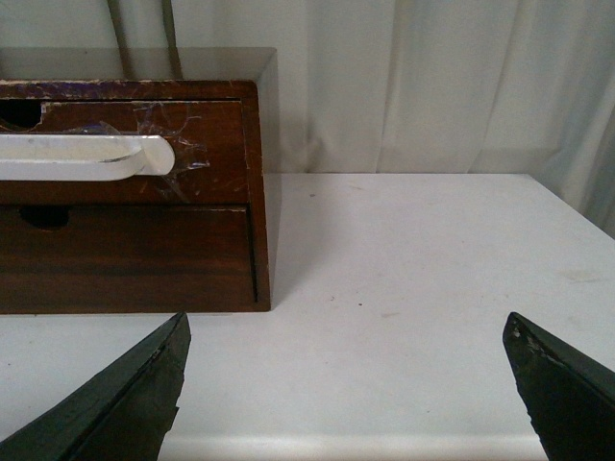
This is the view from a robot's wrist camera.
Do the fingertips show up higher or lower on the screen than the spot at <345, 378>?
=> In the photo, the fingertips appear higher than the spot at <345, 378>.
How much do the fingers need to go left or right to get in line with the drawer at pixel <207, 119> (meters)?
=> Looks like 0.080 meters to the left.
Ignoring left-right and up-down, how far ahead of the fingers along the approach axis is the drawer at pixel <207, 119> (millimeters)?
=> 200 millimeters in the pointing direction.
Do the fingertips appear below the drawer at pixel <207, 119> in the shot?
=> Yes.
